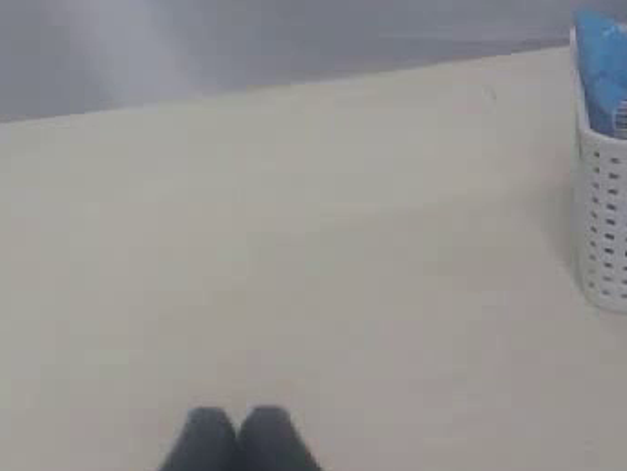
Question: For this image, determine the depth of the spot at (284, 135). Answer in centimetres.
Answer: 63.4

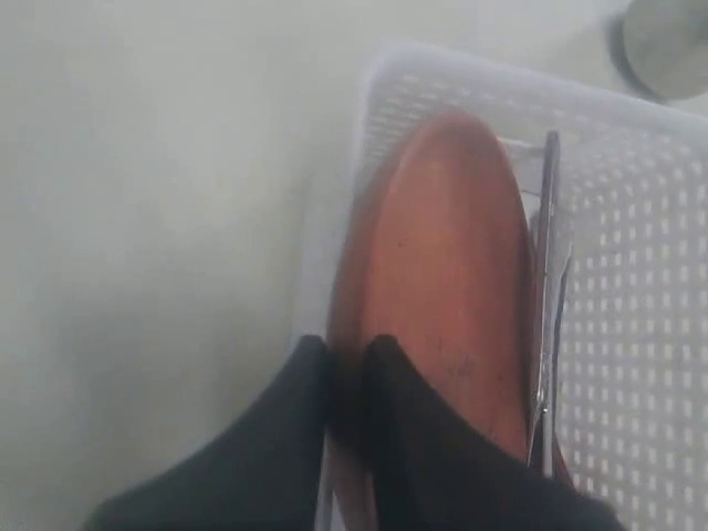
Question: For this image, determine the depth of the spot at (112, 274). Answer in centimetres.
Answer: 20.7

